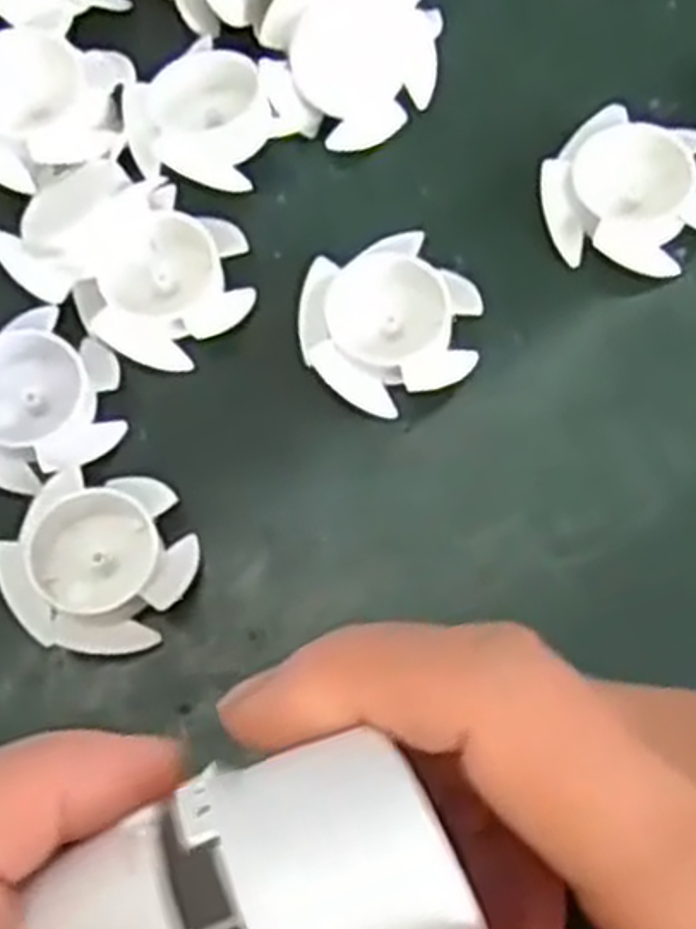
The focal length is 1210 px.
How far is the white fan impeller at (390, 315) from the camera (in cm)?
28.1
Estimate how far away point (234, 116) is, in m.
0.286
